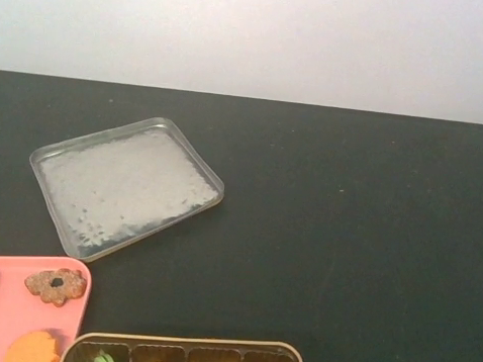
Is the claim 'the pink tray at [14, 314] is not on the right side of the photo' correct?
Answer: Yes.
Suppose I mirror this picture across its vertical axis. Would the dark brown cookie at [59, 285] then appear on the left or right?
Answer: Right.
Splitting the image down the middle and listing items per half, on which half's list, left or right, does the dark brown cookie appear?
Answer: Left.
